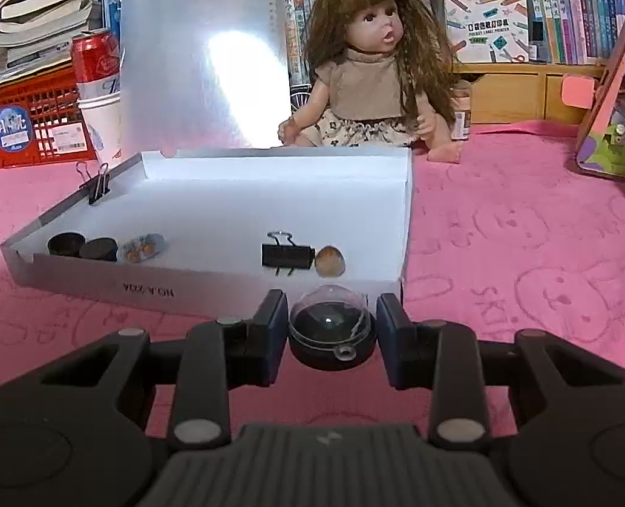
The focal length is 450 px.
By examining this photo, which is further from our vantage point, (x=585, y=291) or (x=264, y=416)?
(x=585, y=291)

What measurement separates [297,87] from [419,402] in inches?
17.48

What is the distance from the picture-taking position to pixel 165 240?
1.165ft

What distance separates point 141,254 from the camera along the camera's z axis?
1.079 feet

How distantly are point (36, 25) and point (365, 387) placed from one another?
652 mm

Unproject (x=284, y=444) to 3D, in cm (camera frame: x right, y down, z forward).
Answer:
(-0.4, 2.6, 5.8)

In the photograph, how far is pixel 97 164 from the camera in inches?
22.86

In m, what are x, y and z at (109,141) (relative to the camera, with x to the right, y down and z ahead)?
(-0.271, -0.141, 0.541)

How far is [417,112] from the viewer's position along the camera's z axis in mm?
467

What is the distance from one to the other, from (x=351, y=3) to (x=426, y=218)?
0.247 metres

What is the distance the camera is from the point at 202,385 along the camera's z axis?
0.073 metres

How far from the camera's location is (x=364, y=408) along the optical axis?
20.3 cm

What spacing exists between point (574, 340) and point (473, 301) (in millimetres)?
68

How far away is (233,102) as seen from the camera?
532 mm

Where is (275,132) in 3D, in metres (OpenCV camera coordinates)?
(-0.046, -0.147, 0.532)

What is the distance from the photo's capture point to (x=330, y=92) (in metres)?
0.512

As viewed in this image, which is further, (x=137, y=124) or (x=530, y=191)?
(x=137, y=124)

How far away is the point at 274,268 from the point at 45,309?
17.0 cm

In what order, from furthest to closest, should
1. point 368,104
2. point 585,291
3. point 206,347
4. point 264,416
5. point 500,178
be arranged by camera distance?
point 368,104
point 500,178
point 585,291
point 264,416
point 206,347

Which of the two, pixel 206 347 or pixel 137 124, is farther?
pixel 137 124

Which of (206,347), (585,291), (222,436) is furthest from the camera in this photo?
(585,291)

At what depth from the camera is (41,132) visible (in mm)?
599

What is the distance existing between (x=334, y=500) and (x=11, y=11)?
74.5 centimetres
